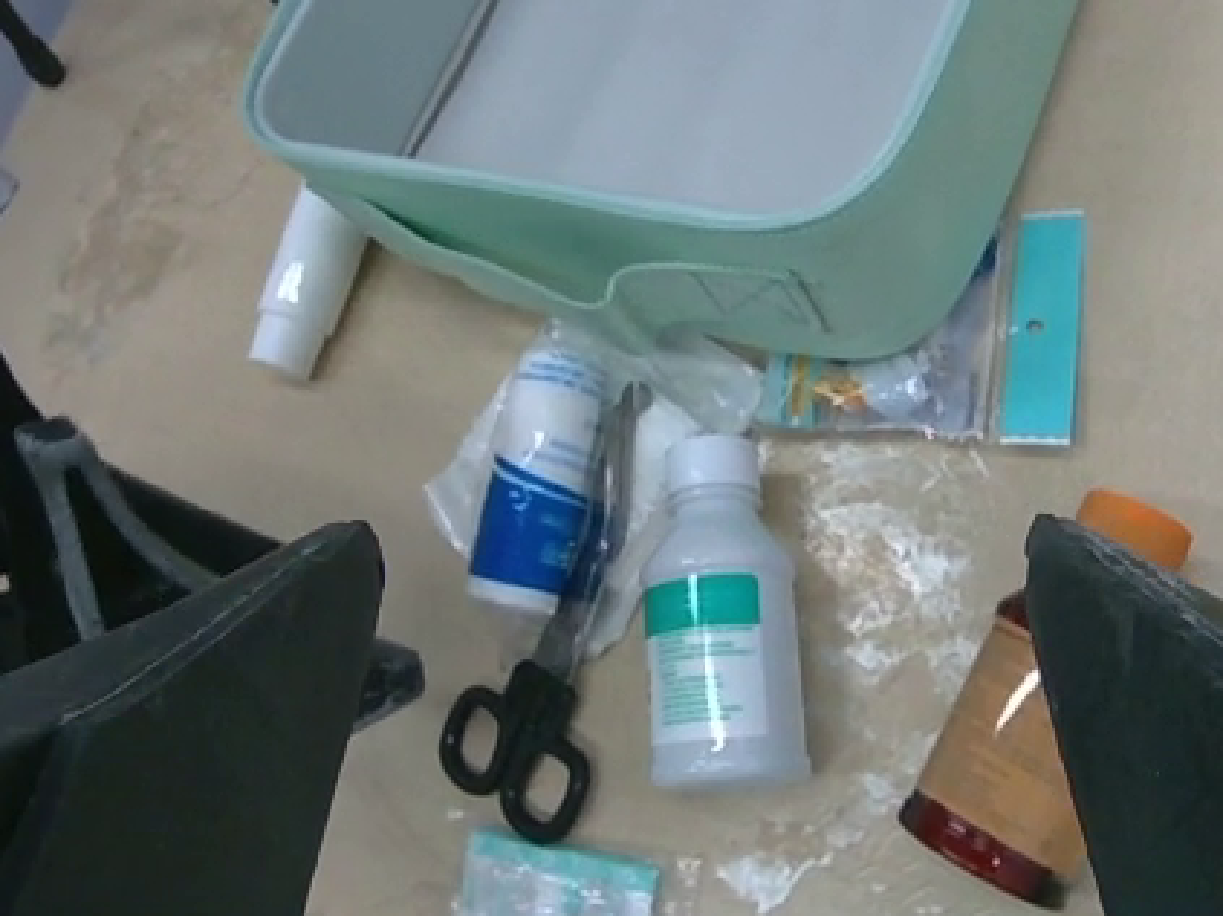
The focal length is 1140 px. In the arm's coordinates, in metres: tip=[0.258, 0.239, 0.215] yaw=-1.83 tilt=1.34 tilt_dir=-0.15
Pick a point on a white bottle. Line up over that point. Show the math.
White bottle: pixel (718, 625)
Spot straight below the gripper: (980, 726)
Gap right in the picture ≈ -0.067 m
Gap up in the picture ≈ 0.031 m
Picture right, in the arm's axes = (cos(yaw), sin(yaw)) = (cos(-1.83), sin(-1.83)) = (-0.256, -0.967)
Picture up, in the arm's axes = (-sin(yaw), cos(yaw)) = (0.967, -0.256)
Move = gap right · picture right + gap up · picture up = -0.067 · (-0.256, -0.967) + 0.031 · (0.967, -0.256) = (0.047, 0.057) m
Goal = tip + move = (0.258, 0.239) + (0.047, 0.057) = (0.305, 0.296) m
Distance to move = √(0.047² + 0.057²) = 0.074 m
Lined up before moving (within 0.02 m)? 0.074 ≥ 0.02, so no
